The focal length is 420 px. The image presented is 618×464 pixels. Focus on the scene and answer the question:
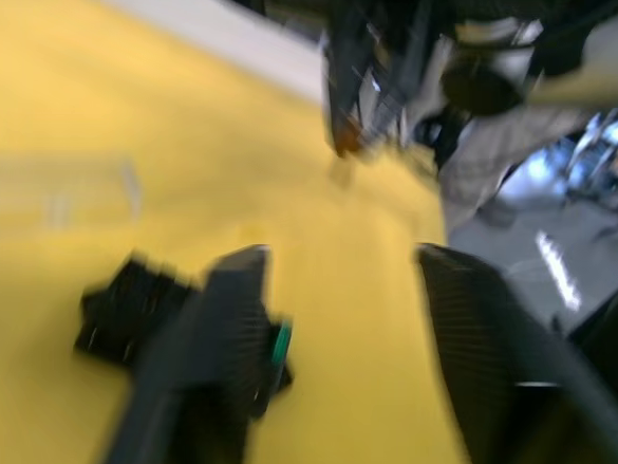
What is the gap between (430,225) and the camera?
1.290 feet

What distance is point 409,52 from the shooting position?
4.84 inches

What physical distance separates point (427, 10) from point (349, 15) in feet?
0.095

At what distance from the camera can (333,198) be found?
0.361m

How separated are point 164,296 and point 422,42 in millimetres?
150

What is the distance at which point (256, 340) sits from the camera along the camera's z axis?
0.243 feet

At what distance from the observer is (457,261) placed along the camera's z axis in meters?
0.083

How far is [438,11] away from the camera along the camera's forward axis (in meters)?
0.143

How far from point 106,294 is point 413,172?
36.7 cm

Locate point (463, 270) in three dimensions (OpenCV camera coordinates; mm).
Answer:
(28, 7, 77)

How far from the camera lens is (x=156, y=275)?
0.198 meters

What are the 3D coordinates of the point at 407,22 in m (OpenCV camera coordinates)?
(0.031, -0.067, 0.132)

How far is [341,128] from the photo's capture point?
10.9cm

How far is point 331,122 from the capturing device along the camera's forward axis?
111 millimetres

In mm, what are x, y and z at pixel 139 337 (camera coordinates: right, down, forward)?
(-74, 46, 182)

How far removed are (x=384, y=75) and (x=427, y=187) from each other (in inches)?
14.03
